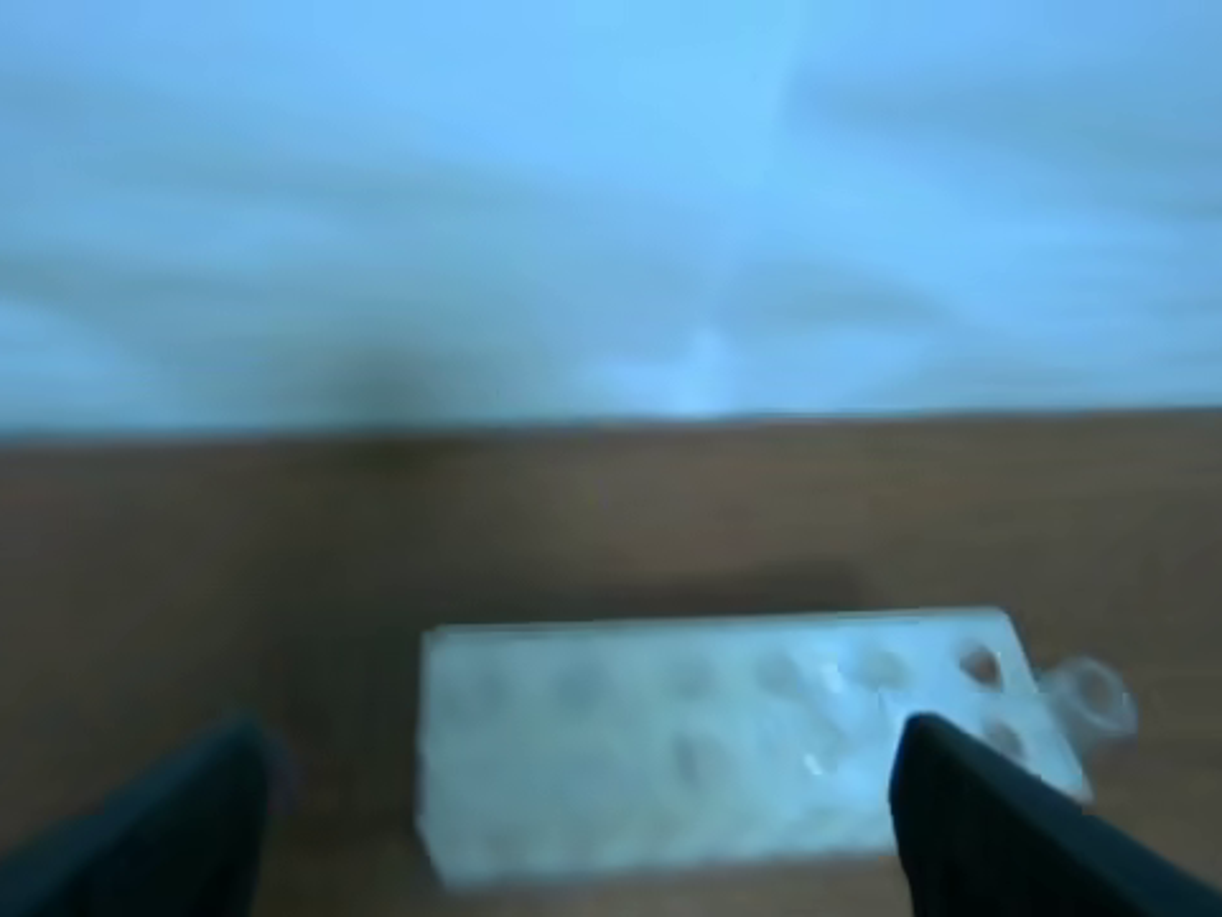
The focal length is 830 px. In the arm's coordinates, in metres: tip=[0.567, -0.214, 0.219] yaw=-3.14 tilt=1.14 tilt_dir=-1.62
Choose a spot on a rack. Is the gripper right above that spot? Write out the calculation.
Rack: at (721, 739)
Going straight down, the gripper lands: below the image
Gap right in the image ~ 0.047 m
Gap up in the image ~ 0.053 m
Image right, in the arm's axes = (cos(yaw), sin(yaw)) = (cos(-3.14), sin(-3.14)) = (-1.000, -0.002)
Image up, in the arm's axes = (-sin(yaw), cos(yaw)) = (0.002, -1.000)
Move = gap right * image right + gap up * image up = 0.047 * (-1.000, -0.002) + 0.053 * (0.002, -1.000) = (-0.047, -0.053) m
New position = tip + move = (0.567, -0.214) + (-0.047, -0.053) = (0.520, -0.267) m
Distance to move = sqrt((-0.047)**2 + (-0.053)**2) = 0.071 m
Lined up (within 0.02 m)? 0.071 >= 0.02, so no
